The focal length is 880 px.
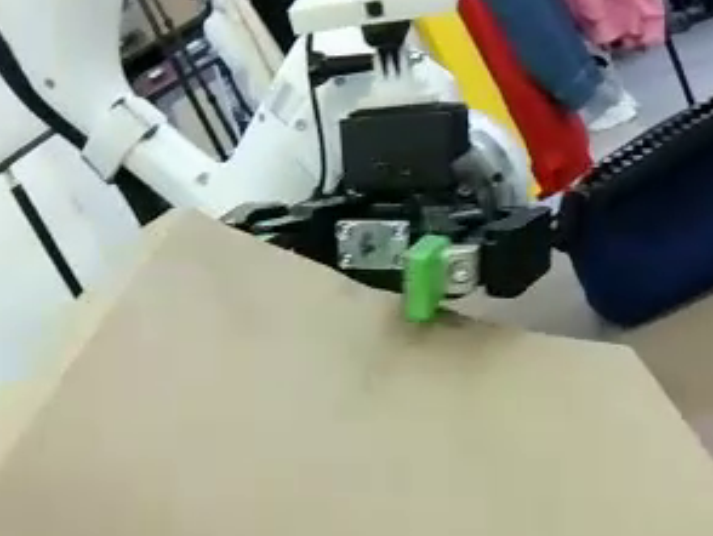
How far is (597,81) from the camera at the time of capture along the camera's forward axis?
1.766 metres

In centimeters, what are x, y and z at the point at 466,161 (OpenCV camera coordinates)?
(4.9, -4.9, 39.4)

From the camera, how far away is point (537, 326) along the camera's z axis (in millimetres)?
595

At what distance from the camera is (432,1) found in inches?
15.00

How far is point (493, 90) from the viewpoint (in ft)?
5.472

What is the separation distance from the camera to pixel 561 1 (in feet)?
5.815

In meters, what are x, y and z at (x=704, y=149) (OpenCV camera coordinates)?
(0.213, -0.078, 0.512)

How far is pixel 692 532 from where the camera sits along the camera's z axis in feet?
0.733

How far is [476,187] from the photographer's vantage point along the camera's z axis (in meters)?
0.397

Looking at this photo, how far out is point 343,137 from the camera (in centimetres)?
38.8

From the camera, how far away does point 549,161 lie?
68.68 inches
